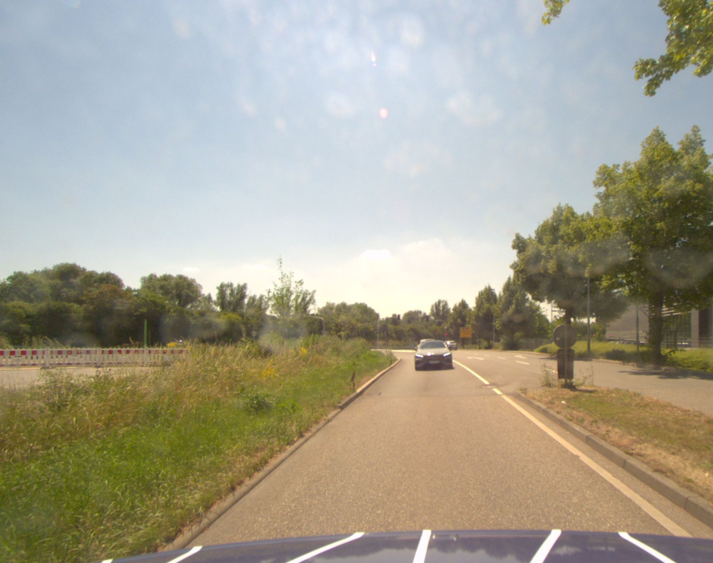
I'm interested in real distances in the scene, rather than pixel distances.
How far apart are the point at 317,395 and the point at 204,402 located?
114 inches

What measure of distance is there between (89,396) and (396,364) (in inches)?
740

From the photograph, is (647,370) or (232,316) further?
(232,316)

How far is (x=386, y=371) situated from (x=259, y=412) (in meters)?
11.1

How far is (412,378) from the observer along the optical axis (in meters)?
15.0

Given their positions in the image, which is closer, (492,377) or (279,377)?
(279,377)

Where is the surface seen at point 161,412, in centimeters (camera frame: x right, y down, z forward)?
(-295, 206, 635)

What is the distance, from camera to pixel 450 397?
9964 mm

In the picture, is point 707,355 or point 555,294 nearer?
point 707,355

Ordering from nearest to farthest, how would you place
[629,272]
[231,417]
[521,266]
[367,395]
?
[231,417] → [367,395] → [629,272] → [521,266]

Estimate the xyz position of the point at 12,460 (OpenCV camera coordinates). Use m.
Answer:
(-3.66, 1.99, 4.67)

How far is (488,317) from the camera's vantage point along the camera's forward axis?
54.5 metres

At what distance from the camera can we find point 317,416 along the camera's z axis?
7.64m

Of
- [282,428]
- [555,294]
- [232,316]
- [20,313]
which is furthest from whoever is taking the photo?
[232,316]

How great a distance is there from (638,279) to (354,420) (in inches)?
624

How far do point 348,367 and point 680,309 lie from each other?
15.3 m

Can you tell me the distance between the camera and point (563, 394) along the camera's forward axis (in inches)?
318

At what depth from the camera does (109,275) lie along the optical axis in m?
90.5

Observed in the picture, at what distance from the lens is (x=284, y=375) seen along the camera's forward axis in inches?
467

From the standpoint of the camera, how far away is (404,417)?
7.46 meters

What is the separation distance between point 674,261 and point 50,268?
10424cm

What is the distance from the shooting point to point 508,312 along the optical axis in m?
39.6

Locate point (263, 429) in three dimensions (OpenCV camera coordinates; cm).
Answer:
(-151, 249, 649)
